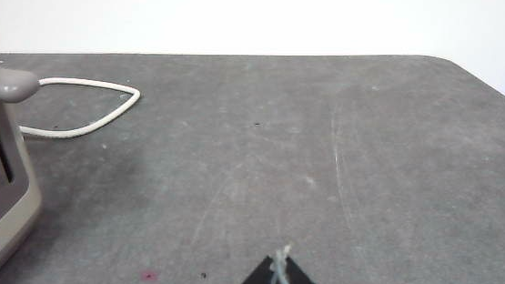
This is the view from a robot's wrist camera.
For the arm to point straight at the button near (9, 84), its up/down shift in the gripper's own frame is 42 mm up.
The range from the camera to the button near (9, 84) is 226 mm.
The side of the gripper that the button near (9, 84) is on is the left.
